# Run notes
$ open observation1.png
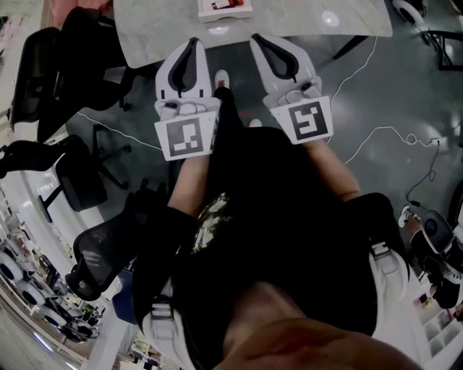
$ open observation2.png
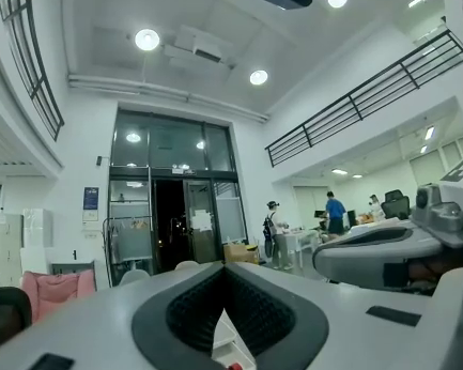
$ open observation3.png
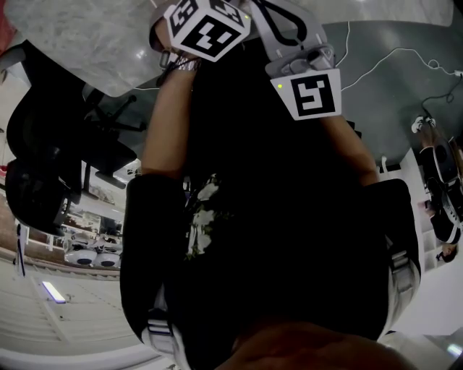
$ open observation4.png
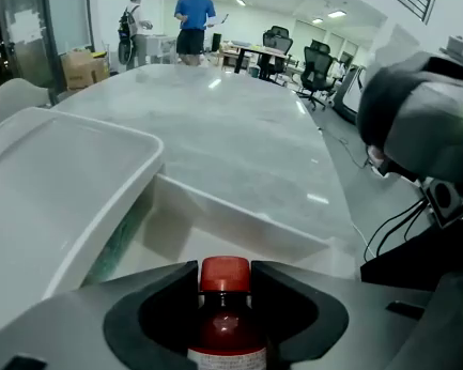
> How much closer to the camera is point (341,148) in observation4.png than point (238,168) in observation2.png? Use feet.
11 feet
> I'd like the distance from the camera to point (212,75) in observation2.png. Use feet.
16 feet
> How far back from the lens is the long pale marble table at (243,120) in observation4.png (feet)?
1 foot
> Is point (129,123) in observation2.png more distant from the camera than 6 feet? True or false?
True
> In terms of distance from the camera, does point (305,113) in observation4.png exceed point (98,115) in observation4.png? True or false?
True
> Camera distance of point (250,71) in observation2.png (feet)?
16 feet
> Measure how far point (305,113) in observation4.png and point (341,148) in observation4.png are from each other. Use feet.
7 feet
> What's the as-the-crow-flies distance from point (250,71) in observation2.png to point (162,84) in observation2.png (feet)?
10 feet
